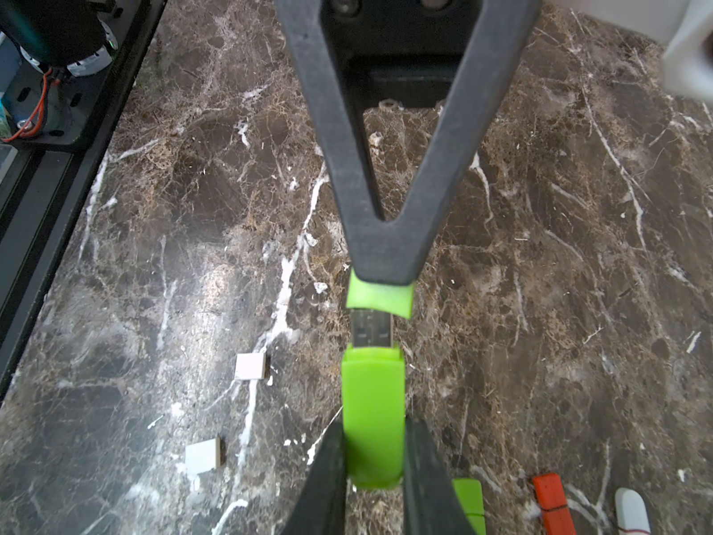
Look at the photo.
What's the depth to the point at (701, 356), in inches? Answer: 9.3 inches
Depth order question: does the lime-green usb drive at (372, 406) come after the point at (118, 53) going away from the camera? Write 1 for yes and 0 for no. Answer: 0
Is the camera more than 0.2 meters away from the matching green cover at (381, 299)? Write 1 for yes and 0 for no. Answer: 0
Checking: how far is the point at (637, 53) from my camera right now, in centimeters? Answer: 37.3 centimeters
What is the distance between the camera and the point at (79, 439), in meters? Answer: 0.199 meters
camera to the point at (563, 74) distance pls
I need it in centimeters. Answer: 34.8 centimeters
